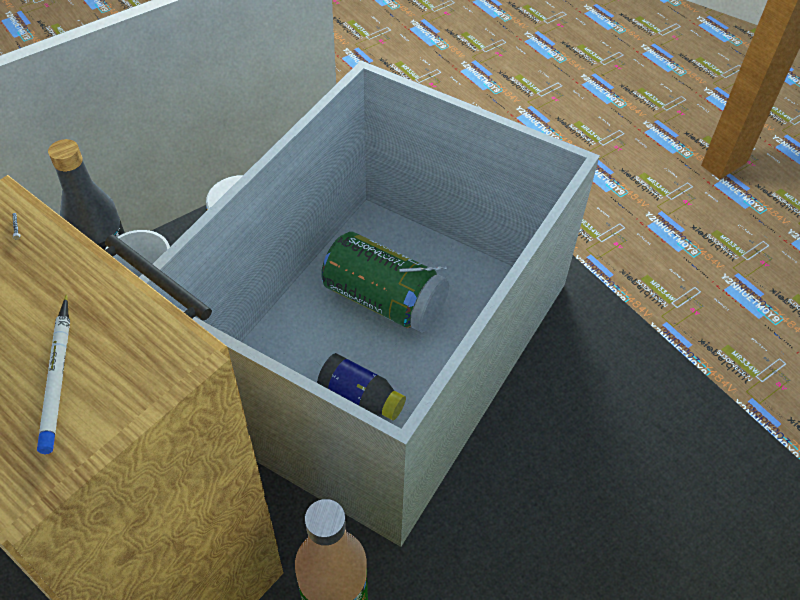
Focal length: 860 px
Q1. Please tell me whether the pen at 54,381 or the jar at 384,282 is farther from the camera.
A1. the jar

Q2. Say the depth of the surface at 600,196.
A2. 2270 mm

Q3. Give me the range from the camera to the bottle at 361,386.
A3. 938 mm

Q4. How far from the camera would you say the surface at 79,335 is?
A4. 561 mm

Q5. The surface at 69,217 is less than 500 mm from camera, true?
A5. nope

